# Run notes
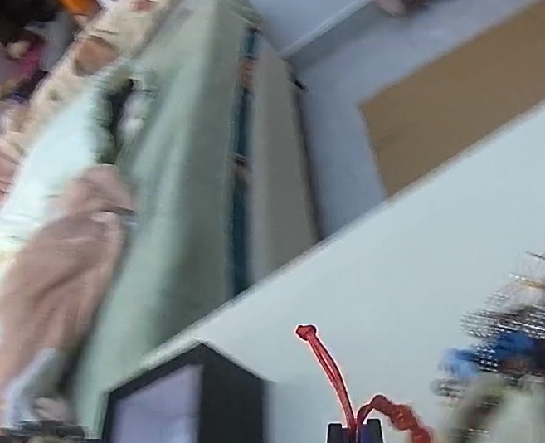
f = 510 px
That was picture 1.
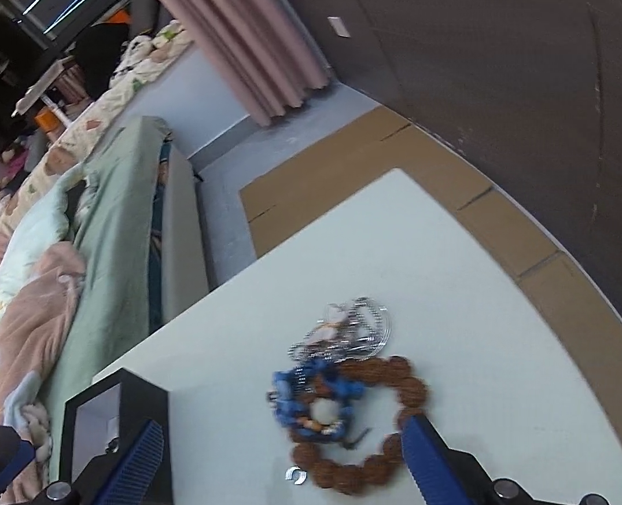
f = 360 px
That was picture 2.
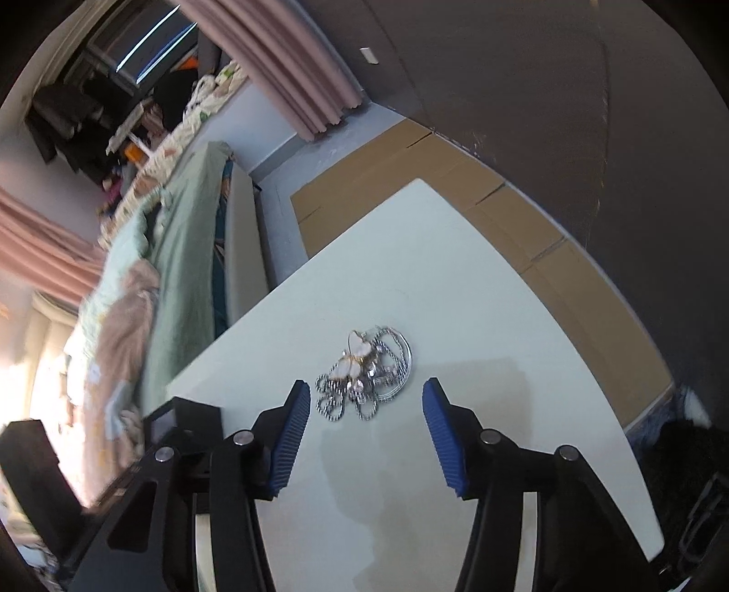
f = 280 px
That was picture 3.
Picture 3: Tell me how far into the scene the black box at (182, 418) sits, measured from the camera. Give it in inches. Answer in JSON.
{"estimate_in": 8.3}
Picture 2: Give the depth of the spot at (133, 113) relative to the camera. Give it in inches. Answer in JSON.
{"estimate_in": 58.8}
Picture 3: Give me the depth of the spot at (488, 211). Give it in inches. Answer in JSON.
{"estimate_in": 27.7}
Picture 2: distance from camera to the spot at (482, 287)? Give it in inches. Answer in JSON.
{"estimate_in": 8.8}
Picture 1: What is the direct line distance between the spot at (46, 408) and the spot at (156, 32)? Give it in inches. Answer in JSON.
{"estimate_in": 60.1}
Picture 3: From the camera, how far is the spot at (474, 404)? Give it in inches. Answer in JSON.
{"estimate_in": 6.1}
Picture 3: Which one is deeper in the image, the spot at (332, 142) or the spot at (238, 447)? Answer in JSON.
{"estimate": "spot at (332, 142)"}
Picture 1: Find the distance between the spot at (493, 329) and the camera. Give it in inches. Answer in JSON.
{"estimate_in": 8.7}
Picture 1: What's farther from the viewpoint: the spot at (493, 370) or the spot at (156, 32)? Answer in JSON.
{"estimate": "spot at (156, 32)"}
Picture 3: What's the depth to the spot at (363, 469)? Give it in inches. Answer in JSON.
{"estimate_in": 6.8}
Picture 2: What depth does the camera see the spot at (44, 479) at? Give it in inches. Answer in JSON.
{"estimate_in": 12.1}
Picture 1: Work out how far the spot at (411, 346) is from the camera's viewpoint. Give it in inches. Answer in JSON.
{"estimate_in": 9.9}
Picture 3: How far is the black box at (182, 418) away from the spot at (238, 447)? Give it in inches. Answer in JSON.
{"estimate_in": 8.0}
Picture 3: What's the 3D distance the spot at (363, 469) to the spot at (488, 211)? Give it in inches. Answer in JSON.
{"estimate_in": 29.5}
